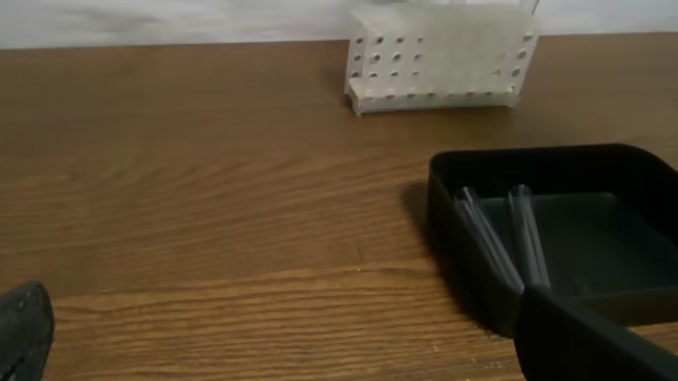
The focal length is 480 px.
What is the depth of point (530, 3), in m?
0.657
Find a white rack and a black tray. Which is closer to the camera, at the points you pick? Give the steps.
White rack: pixel (444, 57), depth ≈ 46.4 cm
Black tray: pixel (473, 268), depth ≈ 28.8 cm
Compare the depths: 28.8 < 46.4
Closer: black tray
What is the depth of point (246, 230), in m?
0.338
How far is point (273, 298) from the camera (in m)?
0.290
